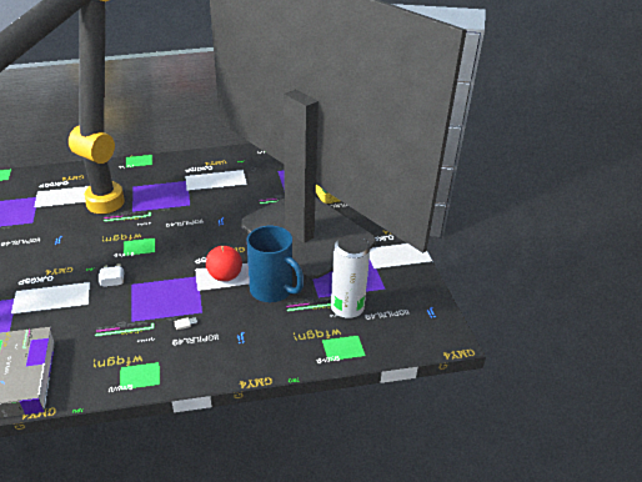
How far off is the can at (350, 276) from whoever took this picture?
(A) 37.3 inches
(B) 73.3 inches
(C) 144.1 inches
(D) 283.3 inches
Answer: (A) 37.3 inches
How far off is the point at (46, 172) from whoever took this picture?
(A) 52.0 inches
(B) 18.6 inches
(C) 31.1 inches
Answer: (A) 52.0 inches
How far off is the monitor at (337, 100) from whoever took this picture?
(A) 18.8 inches
(B) 37.4 inches
Answer: (B) 37.4 inches
How far off is the mug at (271, 266) from whoever took this picture?
(A) 38.6 inches
(B) 123.6 inches
(C) 83.8 inches
(D) 56.9 inches
Answer: (A) 38.6 inches
How far off is the point at (390, 189) from whoever took this picture?
(A) 79.7 inches
(B) 37.1 inches
Answer: (B) 37.1 inches
How far off is the point at (64, 76) from whoever took this picture?
(A) 48.9 inches
(B) 24.6 inches
(C) 12.4 inches
Answer: (A) 48.9 inches
